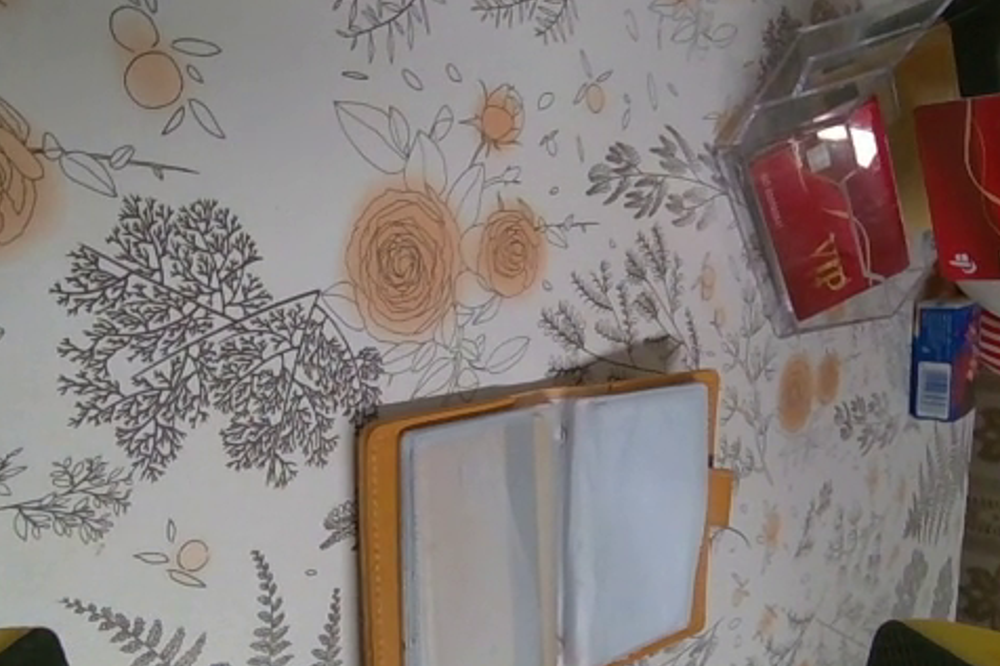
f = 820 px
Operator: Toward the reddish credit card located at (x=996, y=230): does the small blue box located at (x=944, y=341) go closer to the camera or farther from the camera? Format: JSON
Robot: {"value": "closer"}
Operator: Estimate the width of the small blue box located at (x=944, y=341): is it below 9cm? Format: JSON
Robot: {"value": true}
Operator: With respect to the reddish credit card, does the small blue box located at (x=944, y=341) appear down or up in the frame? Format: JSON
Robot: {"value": "down"}
